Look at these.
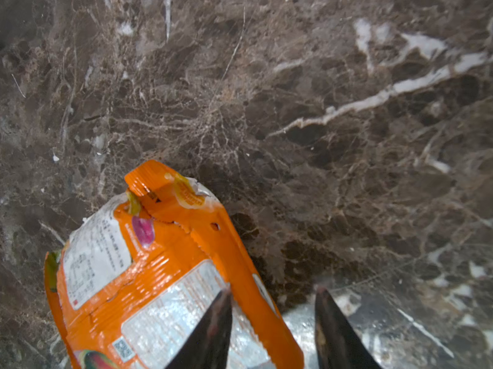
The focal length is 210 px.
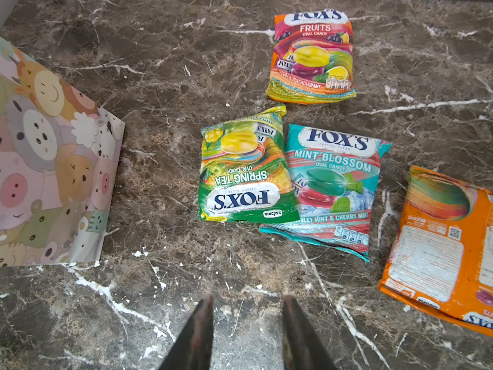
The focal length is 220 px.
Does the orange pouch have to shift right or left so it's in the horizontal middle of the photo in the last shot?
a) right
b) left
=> b
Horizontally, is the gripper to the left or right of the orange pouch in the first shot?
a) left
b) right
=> b
